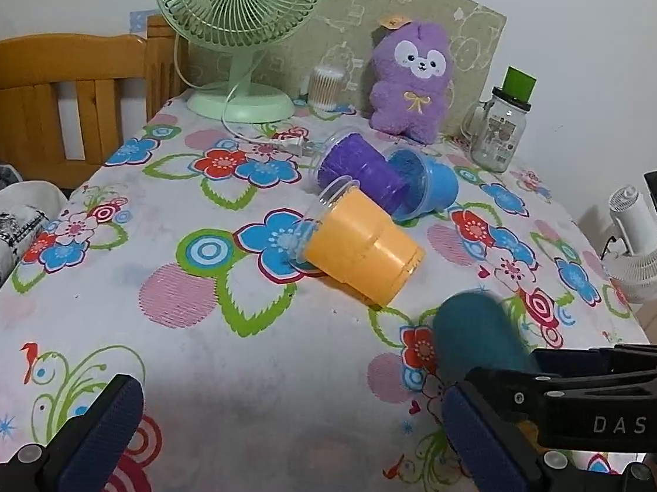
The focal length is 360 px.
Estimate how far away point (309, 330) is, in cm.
24.0
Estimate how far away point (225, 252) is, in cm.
28.2
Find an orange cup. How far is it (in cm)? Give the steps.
Position in the image: (346, 234)
Edges: (334, 278), (383, 210)
Size in the image = sqrt((383 - 334)**2 + (278 - 210)**2) = 84 px
Actual size ~ 5.9 cm
Depth = focal length * actual size / size in the image = 360 * 5.9 / 84 = 25.3 cm
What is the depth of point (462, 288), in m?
0.297
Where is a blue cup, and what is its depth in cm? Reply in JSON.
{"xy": [431, 182], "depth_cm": 31.4}
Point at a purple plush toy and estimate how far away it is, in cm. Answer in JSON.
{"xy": [411, 58], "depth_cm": 47.8}
